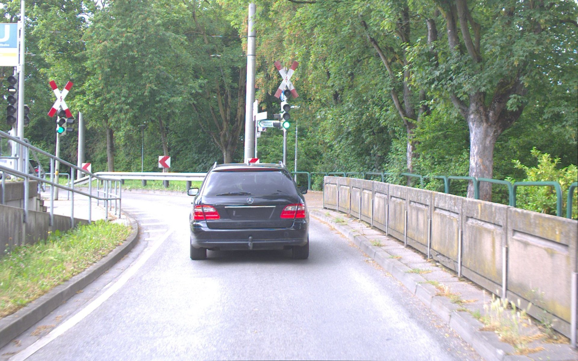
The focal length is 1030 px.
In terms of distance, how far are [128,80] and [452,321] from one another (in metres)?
39.9

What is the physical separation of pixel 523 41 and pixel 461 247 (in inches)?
385

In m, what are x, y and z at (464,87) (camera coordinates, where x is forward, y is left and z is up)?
(23.45, -4.04, 2.01)

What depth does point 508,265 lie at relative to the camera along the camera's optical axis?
9.67 meters

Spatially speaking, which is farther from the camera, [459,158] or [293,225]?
[459,158]

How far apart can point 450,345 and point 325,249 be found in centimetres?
867

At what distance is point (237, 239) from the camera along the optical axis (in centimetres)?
1418

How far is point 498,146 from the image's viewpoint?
2360cm

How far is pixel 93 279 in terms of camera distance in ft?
39.6

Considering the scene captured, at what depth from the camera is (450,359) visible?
7.91 metres

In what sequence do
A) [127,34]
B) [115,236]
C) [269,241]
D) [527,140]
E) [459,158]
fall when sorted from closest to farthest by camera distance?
1. [269,241]
2. [115,236]
3. [527,140]
4. [459,158]
5. [127,34]

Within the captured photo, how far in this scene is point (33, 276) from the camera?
11018 mm

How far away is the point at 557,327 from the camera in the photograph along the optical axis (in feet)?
25.3

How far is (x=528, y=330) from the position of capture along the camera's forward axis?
7.86 metres

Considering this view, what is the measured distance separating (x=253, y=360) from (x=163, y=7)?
41.2 meters

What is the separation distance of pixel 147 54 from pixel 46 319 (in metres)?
38.3

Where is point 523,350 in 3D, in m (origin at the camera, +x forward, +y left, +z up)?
(7.48, -1.72, -1.25)

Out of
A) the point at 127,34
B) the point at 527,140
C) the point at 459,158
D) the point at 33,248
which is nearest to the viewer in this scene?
the point at 33,248

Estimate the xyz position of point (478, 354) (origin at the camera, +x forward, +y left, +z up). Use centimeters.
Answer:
(816, -152, -140)

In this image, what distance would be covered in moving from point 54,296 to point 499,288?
4394 millimetres

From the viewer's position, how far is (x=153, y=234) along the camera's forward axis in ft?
68.0

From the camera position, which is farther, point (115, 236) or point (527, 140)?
point (527, 140)

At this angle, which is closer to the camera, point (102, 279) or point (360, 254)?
point (102, 279)
